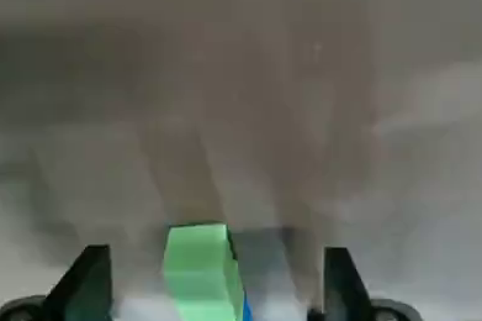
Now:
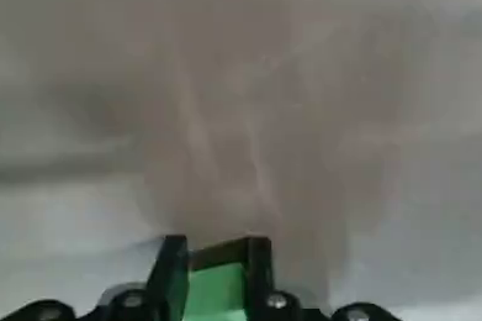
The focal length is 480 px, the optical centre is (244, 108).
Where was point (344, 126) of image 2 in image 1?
[218, 141]
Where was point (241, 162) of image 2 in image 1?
[129, 166]
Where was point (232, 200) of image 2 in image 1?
[125, 197]
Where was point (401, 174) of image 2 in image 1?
[273, 185]
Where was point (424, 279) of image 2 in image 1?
[304, 275]
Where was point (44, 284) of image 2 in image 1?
out of view
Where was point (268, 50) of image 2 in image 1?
[142, 72]
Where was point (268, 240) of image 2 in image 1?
on the gripper
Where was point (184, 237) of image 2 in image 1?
on the gripper
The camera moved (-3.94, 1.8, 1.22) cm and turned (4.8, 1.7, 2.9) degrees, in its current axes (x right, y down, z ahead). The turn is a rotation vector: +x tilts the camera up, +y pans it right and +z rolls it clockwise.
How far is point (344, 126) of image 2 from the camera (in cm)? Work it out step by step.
Same point in image 1: (218, 141)
Lens distortion: small
With the camera's turn undone = (218, 141) rotated by (-4.8, -1.7, -2.9) degrees = (206, 183)
Parallax in x = 206 - 344 = -138 px
Pixels from centre = 206 - 244 = -38 px
Depth = (focal length · move right - pixels from centre · move ahead) / parallax = (480 · (-3.94) - (-38) · 1.22) / (-138) = (-1891.2 - (-46.36)) / (-138) = -1844.84 / (-138) = 13.4 cm
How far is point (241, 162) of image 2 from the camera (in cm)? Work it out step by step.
Same point in image 1: (129, 166)
Lens distortion: small
With the camera's turn undone = (129, 166) rotated by (-4.8, -1.7, -2.9) degrees = (116, 214)
Parallax in x = 116 - 241 = -125 px
Pixels from centre = 116 - 244 = -128 px
Depth = (focal length · move right - pixels from centre · move ahead) / parallax = (480 · (-3.94) - (-128) · 1.22) / (-125) = (-1891.2 - (-156.16)) / (-125) = -1735.04 / (-125) = 13.9 cm
